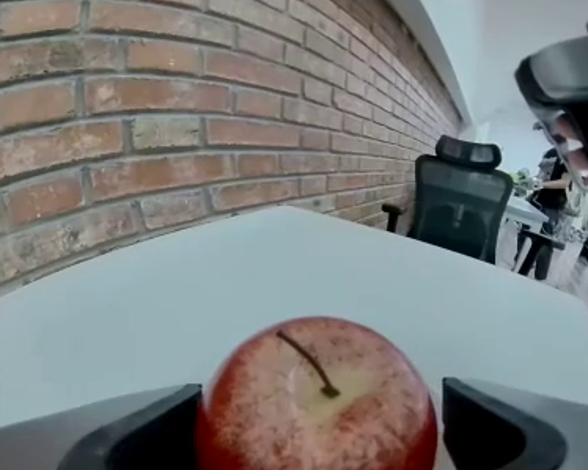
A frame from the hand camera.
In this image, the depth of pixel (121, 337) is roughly 158 mm.
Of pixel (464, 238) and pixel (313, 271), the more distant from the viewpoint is pixel (464, 238).
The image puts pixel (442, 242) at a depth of 995 mm.
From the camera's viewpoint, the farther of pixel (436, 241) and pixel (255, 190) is pixel (436, 241).
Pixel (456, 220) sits 976 mm from the camera.
